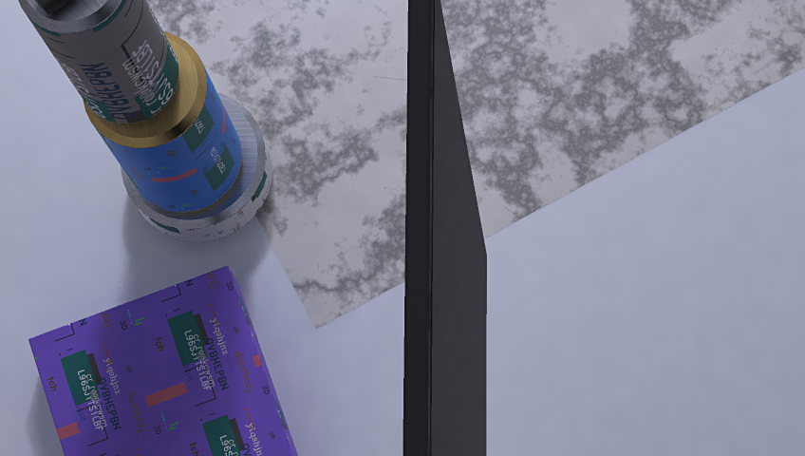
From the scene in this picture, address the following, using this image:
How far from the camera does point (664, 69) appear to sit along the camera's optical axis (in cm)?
125.0

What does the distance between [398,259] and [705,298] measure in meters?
0.178

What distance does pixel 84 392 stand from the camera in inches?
46.74

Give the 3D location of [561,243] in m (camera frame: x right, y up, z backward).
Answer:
(0.092, -0.009, -1.226)

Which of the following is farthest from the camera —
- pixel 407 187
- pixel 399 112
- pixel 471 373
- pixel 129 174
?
pixel 399 112

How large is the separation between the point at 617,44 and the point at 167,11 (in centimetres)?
27.3

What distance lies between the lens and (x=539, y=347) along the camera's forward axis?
1.209 metres

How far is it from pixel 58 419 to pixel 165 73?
0.226 meters

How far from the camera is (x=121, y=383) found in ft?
3.894

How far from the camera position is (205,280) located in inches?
47.24

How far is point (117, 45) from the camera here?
1.006 metres

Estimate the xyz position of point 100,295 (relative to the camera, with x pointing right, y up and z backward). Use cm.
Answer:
(-17.7, -4.0, -124.1)

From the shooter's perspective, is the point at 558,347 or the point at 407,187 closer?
the point at 407,187

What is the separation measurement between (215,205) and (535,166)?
0.188 m

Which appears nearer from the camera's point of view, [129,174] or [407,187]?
[407,187]

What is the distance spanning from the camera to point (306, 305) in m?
1.228

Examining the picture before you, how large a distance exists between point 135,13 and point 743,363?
41.3cm

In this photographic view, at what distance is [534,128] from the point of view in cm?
124.7

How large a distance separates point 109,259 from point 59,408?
10.5 cm

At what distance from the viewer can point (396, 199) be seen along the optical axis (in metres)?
1.242

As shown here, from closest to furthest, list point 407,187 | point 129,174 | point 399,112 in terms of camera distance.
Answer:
point 407,187
point 129,174
point 399,112

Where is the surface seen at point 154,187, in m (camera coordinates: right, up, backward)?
(-0.137, 0.022, -1.169)

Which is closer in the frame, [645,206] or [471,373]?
[471,373]
